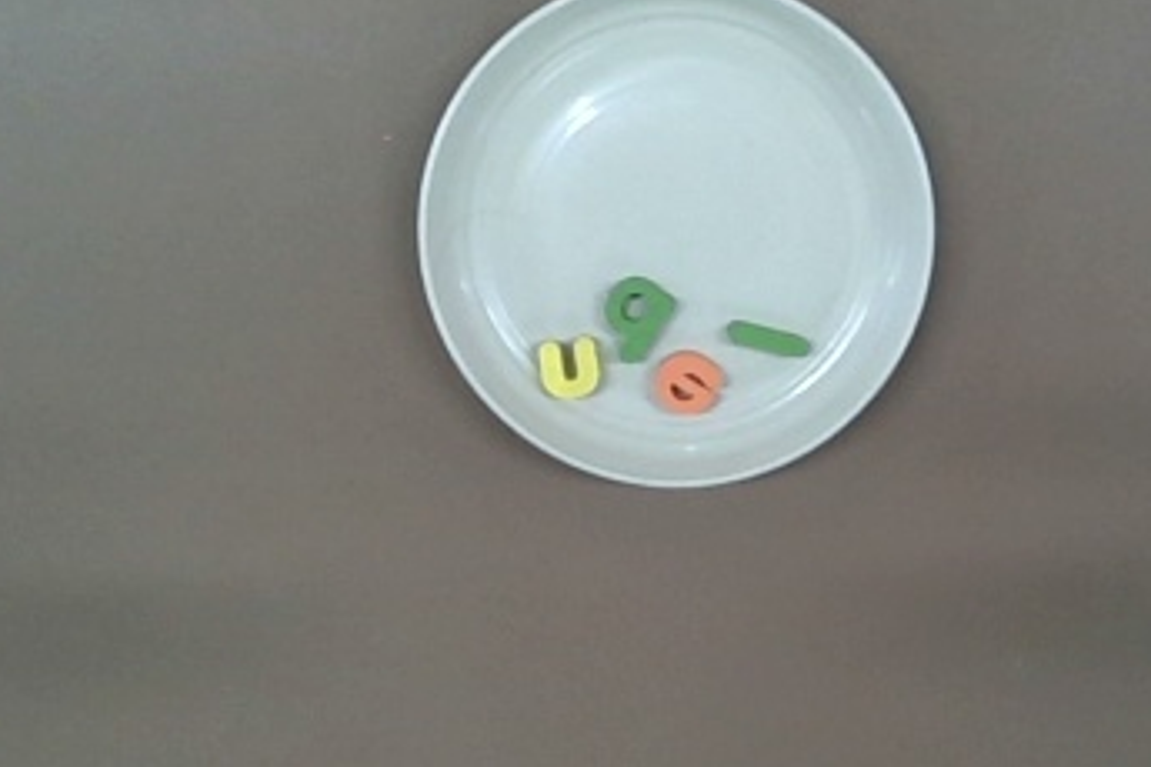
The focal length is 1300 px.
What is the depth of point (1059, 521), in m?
0.55
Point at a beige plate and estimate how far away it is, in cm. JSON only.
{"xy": [535, 68], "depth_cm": 49.8}
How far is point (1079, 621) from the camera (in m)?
0.56
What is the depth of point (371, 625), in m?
0.56
